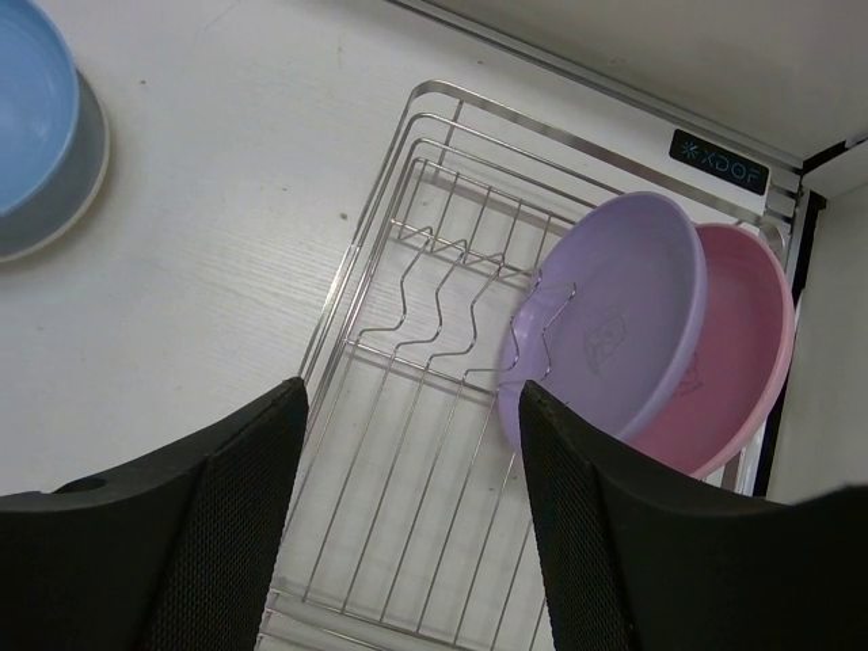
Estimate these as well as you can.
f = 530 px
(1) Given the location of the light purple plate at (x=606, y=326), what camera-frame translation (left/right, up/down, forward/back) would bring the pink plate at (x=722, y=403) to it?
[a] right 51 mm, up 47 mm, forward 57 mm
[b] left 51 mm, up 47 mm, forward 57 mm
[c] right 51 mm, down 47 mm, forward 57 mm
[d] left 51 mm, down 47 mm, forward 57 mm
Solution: [b] left 51 mm, up 47 mm, forward 57 mm
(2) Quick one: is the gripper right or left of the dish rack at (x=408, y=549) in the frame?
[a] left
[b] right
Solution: [b] right
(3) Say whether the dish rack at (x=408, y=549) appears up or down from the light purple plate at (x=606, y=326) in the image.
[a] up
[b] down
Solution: [b] down
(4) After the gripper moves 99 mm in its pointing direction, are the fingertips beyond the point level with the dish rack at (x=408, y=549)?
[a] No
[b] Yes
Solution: [b] Yes
